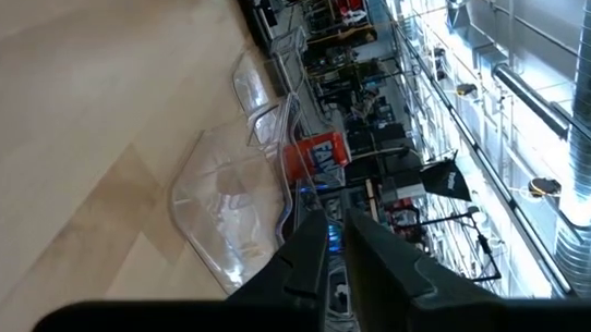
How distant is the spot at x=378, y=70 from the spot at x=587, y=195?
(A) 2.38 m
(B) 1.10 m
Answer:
A
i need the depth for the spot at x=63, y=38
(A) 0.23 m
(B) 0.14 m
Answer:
A
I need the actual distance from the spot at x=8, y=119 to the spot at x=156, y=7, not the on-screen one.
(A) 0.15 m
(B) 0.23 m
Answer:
B
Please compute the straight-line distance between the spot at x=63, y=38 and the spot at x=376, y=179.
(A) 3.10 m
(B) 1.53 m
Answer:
A
